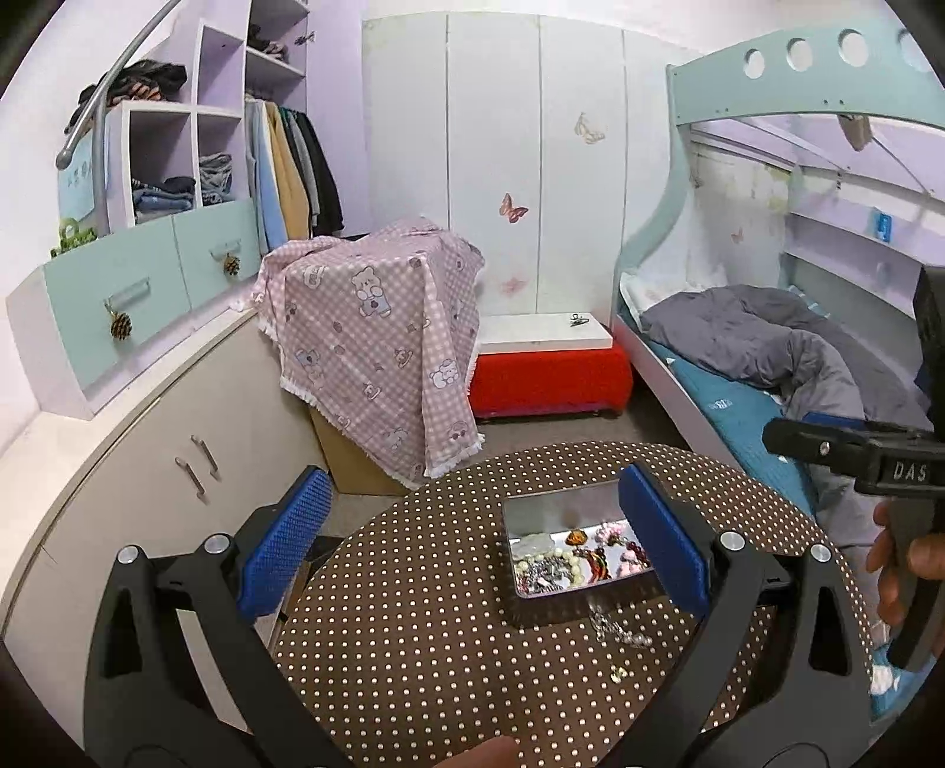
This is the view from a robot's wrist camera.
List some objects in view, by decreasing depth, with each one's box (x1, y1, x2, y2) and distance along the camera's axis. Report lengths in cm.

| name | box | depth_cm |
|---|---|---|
| white board | [477, 313, 613, 355] | 148.8 |
| white pillow | [620, 266, 728, 327] | 146.4 |
| red storage box | [470, 344, 633, 419] | 144.9 |
| white board | [447, 13, 541, 315] | 126.7 |
| white board | [537, 17, 627, 323] | 119.6 |
| cardboard box | [309, 407, 409, 496] | 117.2 |
| white board | [363, 13, 449, 227] | 112.2 |
| pink checkered cloth | [252, 219, 484, 489] | 91.8 |
| brown pine cone | [223, 255, 240, 276] | 78.6 |
| metal tray | [500, 480, 665, 627] | 29.1 |
| beaded bracelet | [515, 548, 584, 595] | 27.1 |
| silver bracelet | [590, 611, 653, 649] | 22.3 |

